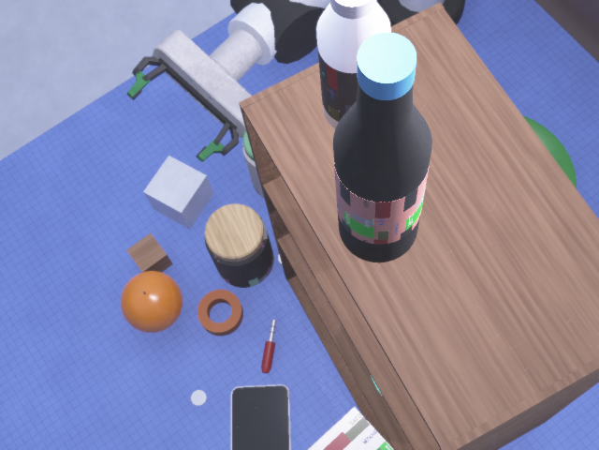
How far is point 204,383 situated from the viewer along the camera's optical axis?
107.4 cm

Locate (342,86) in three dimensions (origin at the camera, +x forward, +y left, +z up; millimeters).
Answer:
(608, -30, 99)

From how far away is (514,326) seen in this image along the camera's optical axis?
608mm

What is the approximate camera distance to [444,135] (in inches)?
26.25

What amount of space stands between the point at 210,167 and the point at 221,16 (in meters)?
0.914

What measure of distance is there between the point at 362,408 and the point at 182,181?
14.62 inches

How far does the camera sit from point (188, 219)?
44.51 inches

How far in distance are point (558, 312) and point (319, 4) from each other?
644 mm

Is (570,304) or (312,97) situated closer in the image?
(570,304)

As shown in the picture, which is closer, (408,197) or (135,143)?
(408,197)

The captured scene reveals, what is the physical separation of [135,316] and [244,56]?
1.197 ft

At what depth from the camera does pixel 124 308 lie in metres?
1.056

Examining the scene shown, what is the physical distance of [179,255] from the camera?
114.0 cm

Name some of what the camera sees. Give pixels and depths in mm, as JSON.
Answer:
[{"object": "cube", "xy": [179, 192], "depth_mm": 1107}]

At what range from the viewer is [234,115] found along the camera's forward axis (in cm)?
109.0

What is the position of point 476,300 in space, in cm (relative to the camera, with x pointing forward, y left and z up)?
(61.7, -12.9, -5.5)

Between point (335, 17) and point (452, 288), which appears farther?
point (452, 288)

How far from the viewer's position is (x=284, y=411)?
1046 mm
